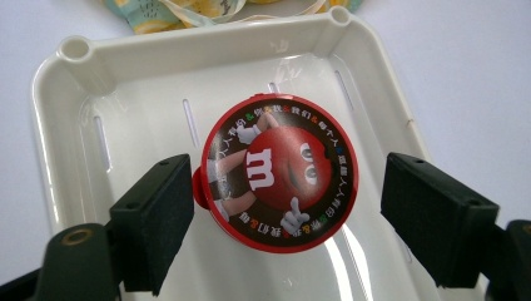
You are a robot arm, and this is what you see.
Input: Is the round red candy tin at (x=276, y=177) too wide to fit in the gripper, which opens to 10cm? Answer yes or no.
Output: no
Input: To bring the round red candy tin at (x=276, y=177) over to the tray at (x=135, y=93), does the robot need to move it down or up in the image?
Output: up
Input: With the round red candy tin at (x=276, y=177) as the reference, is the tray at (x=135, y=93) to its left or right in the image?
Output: left
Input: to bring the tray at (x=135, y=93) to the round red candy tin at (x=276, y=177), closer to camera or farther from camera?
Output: closer
